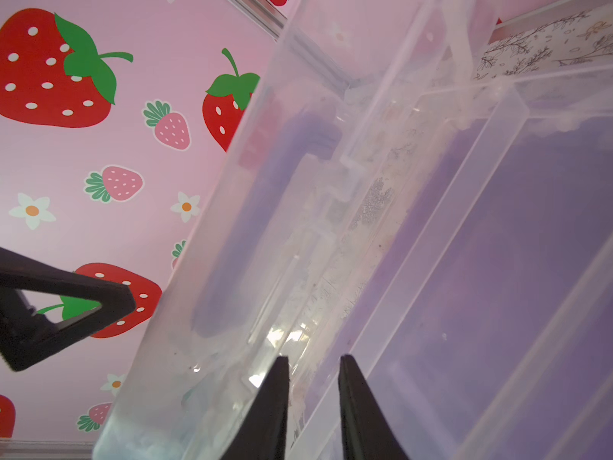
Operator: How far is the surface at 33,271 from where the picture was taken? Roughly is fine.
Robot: Around 128 mm
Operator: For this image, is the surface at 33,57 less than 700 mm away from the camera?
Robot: Yes
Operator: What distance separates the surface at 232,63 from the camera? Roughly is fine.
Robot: Around 537 mm
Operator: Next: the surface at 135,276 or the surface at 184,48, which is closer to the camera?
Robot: The surface at 184,48
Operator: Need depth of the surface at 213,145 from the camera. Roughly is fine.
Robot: Around 567 mm
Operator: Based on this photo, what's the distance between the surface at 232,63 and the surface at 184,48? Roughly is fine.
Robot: Around 91 mm
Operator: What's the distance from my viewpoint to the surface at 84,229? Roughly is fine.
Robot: Around 528 mm
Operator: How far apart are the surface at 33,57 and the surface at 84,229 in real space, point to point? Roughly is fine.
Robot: Around 283 mm
